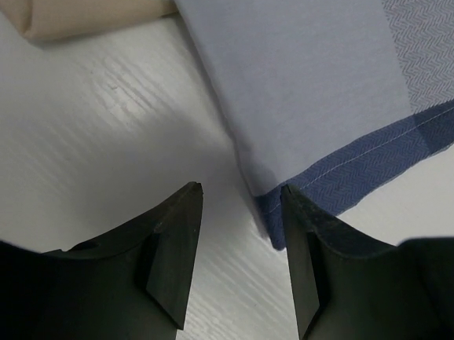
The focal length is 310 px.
**Please report the distance between the lens and the cloth at pixel (x=51, y=0). I need it in millimetres.**
Maybe 128 millimeters.

**Which side of the fingers is the cloth at pixel (x=51, y=0) on, and how far over in millimetres?**
Roughly 79 millimeters left.

